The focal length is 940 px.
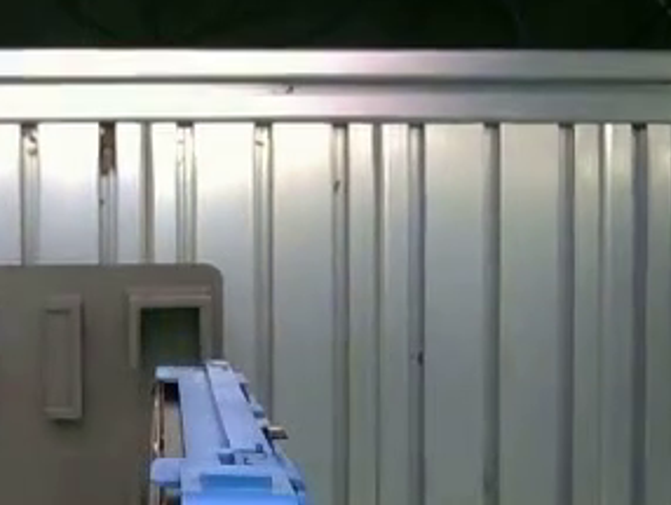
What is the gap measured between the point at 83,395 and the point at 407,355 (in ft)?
0.543

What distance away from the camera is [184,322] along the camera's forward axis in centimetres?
45.2

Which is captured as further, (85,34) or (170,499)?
(85,34)

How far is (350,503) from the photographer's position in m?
0.485

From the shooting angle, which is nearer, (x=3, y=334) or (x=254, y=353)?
(x=3, y=334)

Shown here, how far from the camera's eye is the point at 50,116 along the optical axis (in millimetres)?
448

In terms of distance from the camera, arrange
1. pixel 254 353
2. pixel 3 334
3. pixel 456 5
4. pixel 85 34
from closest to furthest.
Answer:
pixel 3 334 < pixel 254 353 < pixel 85 34 < pixel 456 5

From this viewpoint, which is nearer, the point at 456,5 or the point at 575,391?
the point at 575,391

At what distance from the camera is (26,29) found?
3.977ft

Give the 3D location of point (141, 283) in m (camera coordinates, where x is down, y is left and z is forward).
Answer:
(0.015, 0.095, 0.452)

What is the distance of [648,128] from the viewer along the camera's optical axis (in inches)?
20.19

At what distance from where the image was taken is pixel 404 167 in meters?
0.487

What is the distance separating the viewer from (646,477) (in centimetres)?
51.7

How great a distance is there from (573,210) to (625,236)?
0.100ft

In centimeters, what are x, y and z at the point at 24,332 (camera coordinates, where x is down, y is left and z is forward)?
(3.9, 15.1, 43.9)

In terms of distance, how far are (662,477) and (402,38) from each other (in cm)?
90.6

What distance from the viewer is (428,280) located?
49.1 cm

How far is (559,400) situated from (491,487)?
0.186ft

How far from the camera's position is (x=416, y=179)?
492mm

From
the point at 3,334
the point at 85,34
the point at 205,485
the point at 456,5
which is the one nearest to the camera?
the point at 205,485

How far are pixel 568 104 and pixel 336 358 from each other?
176 millimetres

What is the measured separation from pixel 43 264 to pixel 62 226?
21mm

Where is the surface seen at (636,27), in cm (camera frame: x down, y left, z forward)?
(-31.7, -41.6, 139.3)
